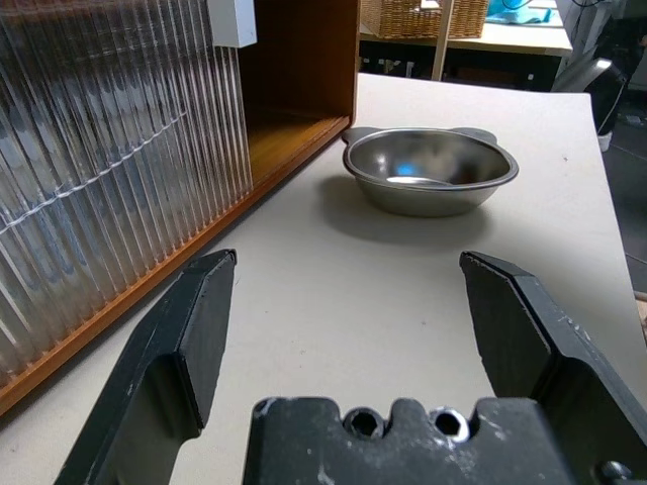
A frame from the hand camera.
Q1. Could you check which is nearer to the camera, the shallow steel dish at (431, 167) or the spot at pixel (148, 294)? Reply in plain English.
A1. It looks like the spot at pixel (148, 294) is nearer.

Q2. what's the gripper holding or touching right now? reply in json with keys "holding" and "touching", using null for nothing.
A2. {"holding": null, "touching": null}

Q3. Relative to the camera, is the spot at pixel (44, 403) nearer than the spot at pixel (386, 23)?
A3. Yep

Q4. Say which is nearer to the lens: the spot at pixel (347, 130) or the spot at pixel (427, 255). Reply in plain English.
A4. It's the spot at pixel (427, 255).

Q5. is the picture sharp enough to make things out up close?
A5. yes, the nearby things look clear and fairly well lit.

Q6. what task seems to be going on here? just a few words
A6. maybe reaching for the metal bowl

